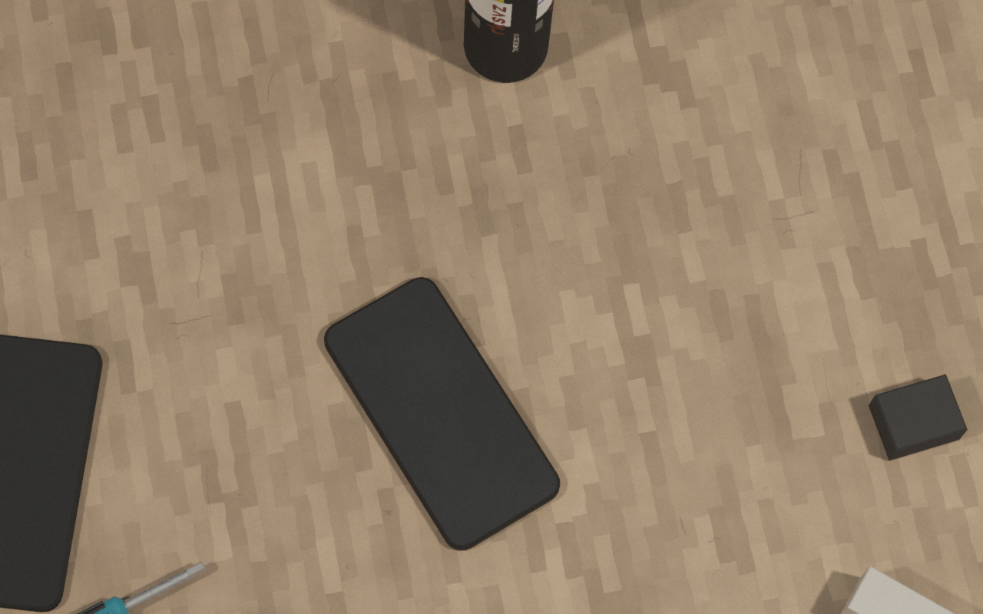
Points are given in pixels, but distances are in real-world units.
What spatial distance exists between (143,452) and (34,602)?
0.11 metres

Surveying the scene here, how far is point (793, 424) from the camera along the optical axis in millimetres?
1402

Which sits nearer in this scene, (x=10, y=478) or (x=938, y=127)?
(x=10, y=478)

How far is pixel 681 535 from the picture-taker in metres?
1.38

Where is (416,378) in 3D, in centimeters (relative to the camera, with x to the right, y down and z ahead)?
(-4.4, 4.3, 139.6)

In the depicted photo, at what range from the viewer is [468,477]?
1.38 metres

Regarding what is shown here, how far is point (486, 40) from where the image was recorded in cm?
141.3

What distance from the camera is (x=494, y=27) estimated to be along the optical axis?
139.1 centimetres

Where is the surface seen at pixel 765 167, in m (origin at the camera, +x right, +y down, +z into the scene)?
(0.169, -0.086, 1.454)

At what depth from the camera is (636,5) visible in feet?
4.88

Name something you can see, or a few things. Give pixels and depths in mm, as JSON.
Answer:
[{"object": "block", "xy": [917, 417], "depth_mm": 1380}]

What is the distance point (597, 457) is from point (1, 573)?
13.87 inches

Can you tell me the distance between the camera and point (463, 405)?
1.39m

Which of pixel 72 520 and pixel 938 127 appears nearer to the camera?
pixel 72 520

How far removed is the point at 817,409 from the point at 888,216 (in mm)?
133

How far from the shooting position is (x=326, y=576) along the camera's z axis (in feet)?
4.48

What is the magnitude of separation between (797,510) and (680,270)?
163mm

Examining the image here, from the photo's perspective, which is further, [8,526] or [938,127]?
[938,127]
